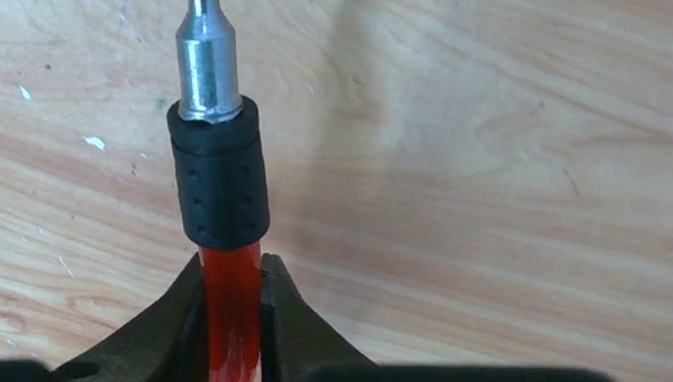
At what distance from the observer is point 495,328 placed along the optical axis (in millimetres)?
189

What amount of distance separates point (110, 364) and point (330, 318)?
123mm

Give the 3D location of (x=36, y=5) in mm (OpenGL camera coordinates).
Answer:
(-88, 54, -152)

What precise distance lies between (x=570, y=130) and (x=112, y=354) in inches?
5.41

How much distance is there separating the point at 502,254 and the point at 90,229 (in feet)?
0.439

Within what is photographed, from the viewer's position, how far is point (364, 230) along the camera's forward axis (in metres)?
0.177

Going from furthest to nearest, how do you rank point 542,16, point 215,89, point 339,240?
point 339,240
point 542,16
point 215,89

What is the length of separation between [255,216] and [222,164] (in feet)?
0.051

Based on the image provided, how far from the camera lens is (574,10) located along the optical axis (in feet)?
0.502

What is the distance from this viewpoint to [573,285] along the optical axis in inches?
7.20

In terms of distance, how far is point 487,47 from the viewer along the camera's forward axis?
6.17 inches

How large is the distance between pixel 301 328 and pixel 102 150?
0.354 ft

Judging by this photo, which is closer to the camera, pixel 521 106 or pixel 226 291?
pixel 226 291

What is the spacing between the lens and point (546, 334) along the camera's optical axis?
190 mm

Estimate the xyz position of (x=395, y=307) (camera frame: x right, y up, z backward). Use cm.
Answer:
(1.9, -3.9, -18.7)

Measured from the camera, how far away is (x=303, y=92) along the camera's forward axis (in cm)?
16.1

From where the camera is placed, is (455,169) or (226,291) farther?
(455,169)

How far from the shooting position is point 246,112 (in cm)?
11.3

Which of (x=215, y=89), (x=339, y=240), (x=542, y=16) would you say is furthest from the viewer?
(x=339, y=240)

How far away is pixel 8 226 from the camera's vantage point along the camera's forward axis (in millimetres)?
179

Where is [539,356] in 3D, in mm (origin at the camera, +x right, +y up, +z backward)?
(66, -55, -193)

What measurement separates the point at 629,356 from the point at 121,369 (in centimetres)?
17.6

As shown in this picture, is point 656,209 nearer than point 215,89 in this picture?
No
